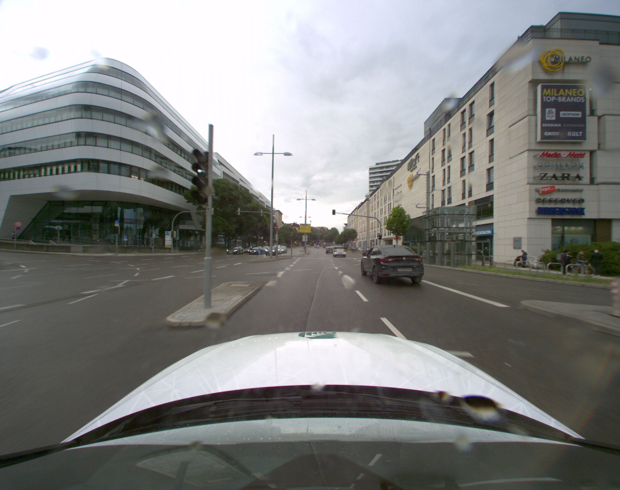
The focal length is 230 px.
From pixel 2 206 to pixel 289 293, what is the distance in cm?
6057

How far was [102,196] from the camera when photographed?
37651 millimetres

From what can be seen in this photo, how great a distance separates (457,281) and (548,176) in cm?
2137

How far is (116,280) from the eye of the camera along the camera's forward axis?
36.2 ft

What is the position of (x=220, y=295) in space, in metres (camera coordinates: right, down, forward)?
(-2.80, 1.54, 6.96)

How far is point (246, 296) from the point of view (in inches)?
270

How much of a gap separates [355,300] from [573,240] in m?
28.5

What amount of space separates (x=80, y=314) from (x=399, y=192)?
60.8m

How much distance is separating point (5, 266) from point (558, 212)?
43.5 m

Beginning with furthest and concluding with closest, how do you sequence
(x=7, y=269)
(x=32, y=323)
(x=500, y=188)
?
(x=500, y=188), (x=7, y=269), (x=32, y=323)

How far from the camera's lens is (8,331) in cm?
455

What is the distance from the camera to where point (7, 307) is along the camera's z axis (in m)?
6.29

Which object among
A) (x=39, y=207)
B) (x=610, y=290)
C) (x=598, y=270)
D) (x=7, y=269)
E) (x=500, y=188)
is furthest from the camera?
(x=39, y=207)

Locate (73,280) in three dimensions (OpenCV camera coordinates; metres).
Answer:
(-11.27, 1.68, 10.84)

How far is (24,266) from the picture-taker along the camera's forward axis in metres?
15.0

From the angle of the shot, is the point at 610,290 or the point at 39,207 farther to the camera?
the point at 39,207

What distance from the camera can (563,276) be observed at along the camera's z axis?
11.7 m

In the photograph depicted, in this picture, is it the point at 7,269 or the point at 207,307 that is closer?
the point at 207,307

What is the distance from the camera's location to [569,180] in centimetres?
2201

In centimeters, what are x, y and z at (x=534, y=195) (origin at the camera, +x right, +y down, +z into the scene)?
(2075, -443, 2181)

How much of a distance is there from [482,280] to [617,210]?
24306 mm

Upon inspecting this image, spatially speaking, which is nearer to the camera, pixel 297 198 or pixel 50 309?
pixel 50 309

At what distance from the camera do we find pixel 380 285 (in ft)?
29.2
